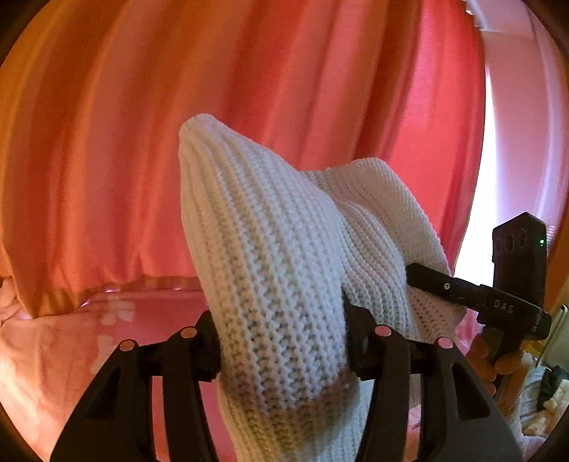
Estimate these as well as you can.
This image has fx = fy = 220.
Operator: Compute the depth of the spot at (244, 218) in camera coordinates. Give it in metres. Leave out the unit.
Robot: 0.095
Operator: From the camera, how far is the spot at (297, 345)? Give it in metres. Leave out the unit.
Robot: 0.079
Operator: Compare the depth of the spot at (205, 150) and the spot at (186, 363); which is closer to the camera?
Robot: spot at (186, 363)
Operator: From the viewpoint of this shot, is the spot at (396, 99) under 0.9 m away? (yes/no)
Robot: yes
Operator: Which is more close to camera, the spot at (389, 353) or the spot at (273, 215)?
Robot: spot at (389, 353)
Operator: How far is the spot at (297, 345) from the spot at (273, 215)? Give it in metres. Leave out the unit.
Robot: 0.057
